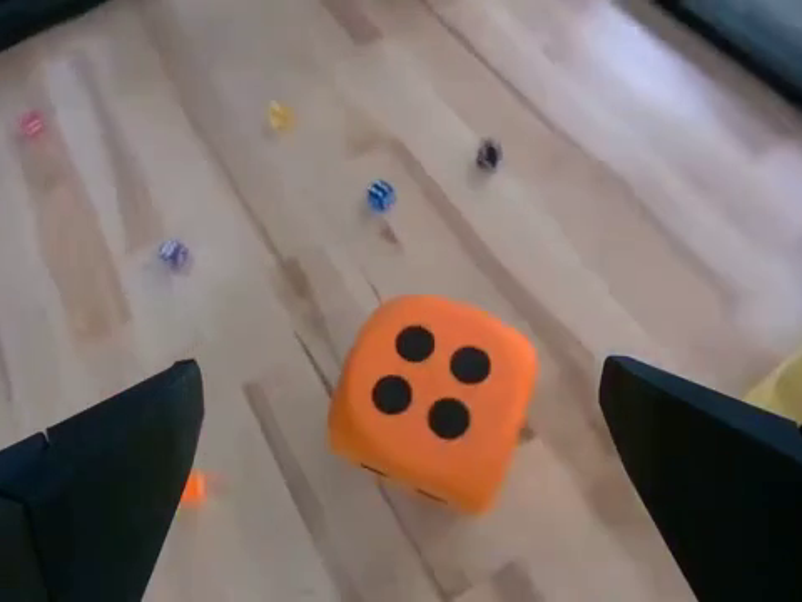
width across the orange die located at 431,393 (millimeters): 77
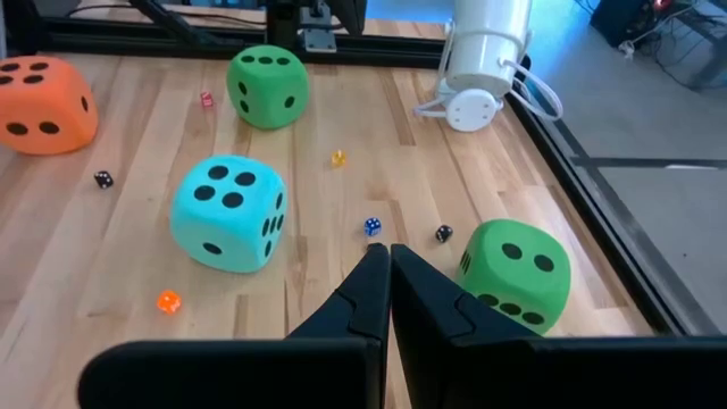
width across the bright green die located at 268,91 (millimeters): 101
